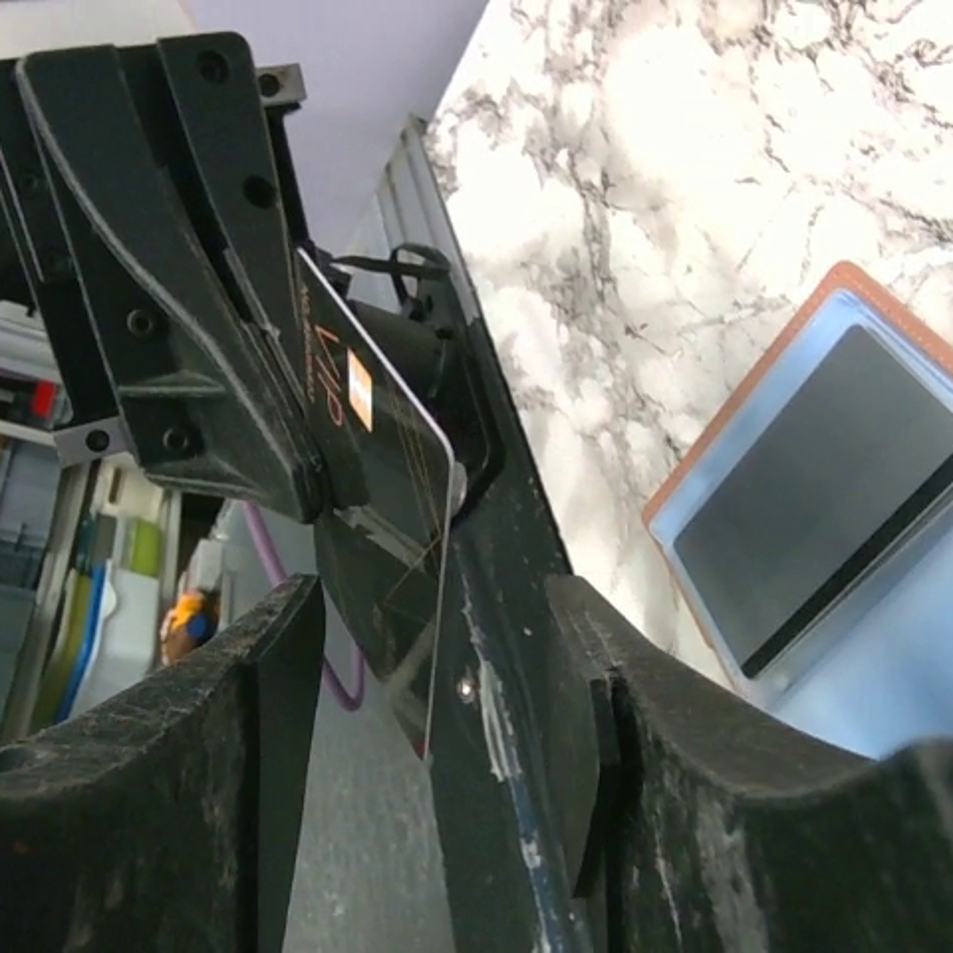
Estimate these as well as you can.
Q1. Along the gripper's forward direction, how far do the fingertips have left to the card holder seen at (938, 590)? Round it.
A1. 2 cm.

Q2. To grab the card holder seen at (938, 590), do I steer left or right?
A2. Right.

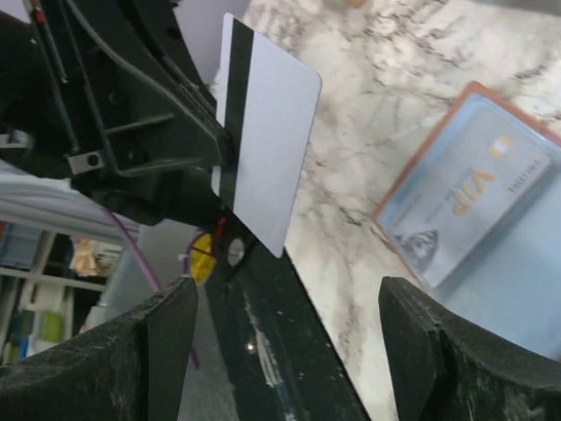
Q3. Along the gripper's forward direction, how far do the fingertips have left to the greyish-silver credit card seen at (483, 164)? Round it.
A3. 9 cm.

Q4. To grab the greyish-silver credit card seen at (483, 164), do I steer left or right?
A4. Right.

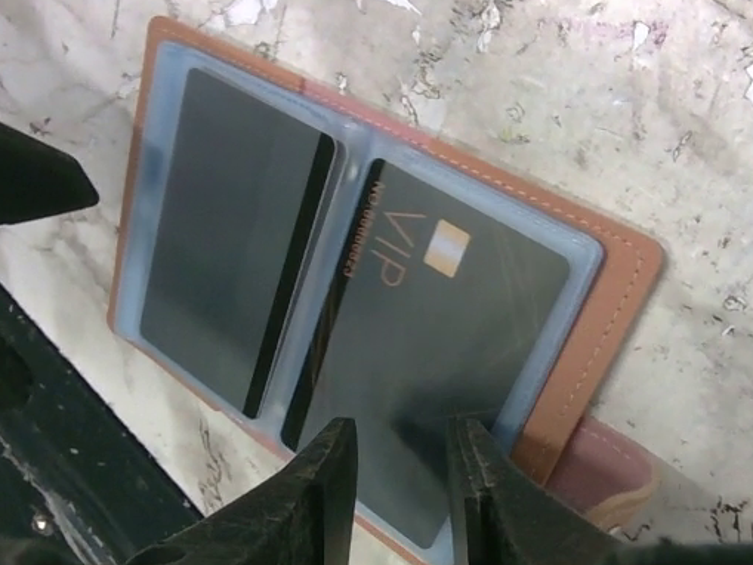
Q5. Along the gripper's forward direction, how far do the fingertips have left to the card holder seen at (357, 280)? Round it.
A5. 3 cm.

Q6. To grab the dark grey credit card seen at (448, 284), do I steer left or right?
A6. Right.

